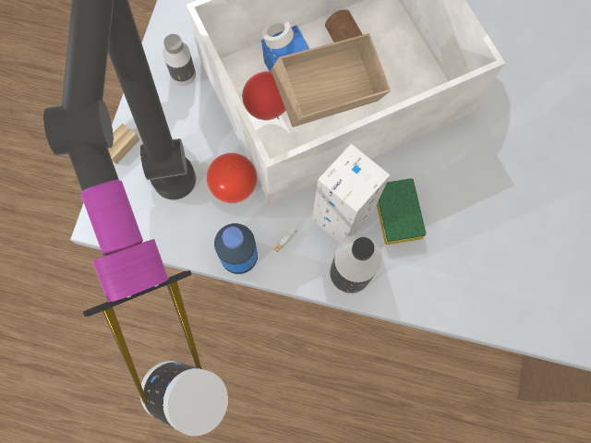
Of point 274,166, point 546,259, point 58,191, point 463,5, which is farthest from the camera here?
point 58,191

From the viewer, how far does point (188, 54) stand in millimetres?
1021

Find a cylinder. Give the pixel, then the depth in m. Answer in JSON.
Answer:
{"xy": [342, 26], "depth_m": 1.066}

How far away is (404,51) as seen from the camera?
111.0 cm

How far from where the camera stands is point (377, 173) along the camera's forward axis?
0.832 meters

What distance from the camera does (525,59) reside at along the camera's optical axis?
1112 millimetres

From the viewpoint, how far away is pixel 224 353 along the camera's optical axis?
173.4cm

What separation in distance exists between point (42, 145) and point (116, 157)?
1.015m

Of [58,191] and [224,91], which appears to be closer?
[224,91]

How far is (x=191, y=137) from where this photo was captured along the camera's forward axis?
41.71 inches

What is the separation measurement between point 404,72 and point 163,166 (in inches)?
18.69

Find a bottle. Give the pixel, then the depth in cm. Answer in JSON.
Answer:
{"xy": [236, 248], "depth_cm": 89.3}

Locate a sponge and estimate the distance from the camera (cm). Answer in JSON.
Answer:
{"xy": [400, 212], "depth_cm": 99.7}

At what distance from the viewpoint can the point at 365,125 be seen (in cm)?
89.0

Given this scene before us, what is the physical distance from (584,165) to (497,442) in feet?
3.112

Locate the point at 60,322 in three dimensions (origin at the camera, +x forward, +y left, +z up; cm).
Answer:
(175.2, 68.3, -29.4)

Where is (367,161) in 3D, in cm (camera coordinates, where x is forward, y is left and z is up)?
(83.7, -10.1, 8.3)

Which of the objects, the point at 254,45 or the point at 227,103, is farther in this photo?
the point at 254,45

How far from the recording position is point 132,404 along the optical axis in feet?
5.550

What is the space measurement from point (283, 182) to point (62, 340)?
109.6cm
